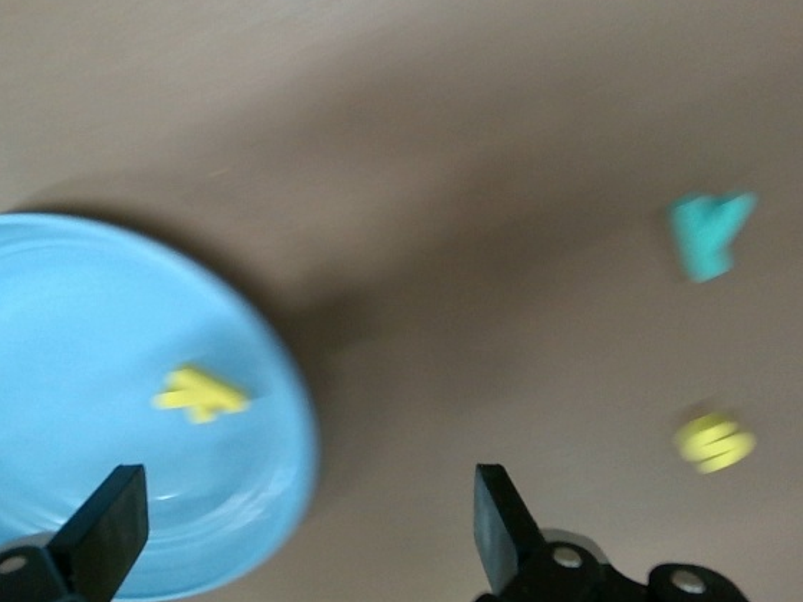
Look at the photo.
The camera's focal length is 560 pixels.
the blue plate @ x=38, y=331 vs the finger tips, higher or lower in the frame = Higher.
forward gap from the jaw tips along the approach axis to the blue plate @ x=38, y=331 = 7.5 cm.
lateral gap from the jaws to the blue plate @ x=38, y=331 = Left: 12.3 cm.
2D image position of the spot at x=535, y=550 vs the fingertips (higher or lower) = Lower.
